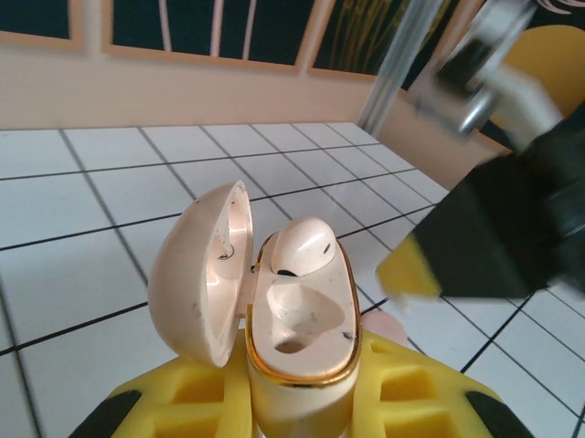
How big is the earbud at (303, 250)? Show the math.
Actual size ≈ 1.4 cm
Edge pixels: (303, 218), (303, 275)
Size in the image = 275 − 218 = 57 px
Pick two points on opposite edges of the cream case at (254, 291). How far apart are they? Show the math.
Actual size ≈ 4.5 cm
Edge pixels: (178, 221), (354, 383)
Size in the image = √((354 − 178)² + (383 − 221)²) = 239 px
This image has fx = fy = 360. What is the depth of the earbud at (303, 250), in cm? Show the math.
Distance = focal length × actual size ÷ size in the image = 360 × 1.4 ÷ 57 = 8.8 cm
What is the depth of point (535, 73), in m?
0.623
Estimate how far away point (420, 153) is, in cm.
79.8
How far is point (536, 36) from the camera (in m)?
0.614
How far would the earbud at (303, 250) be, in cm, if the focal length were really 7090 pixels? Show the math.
Distance = focal length × actual size ÷ size in the image = 7090 × 1.4 ÷ 57 = 174.1 cm
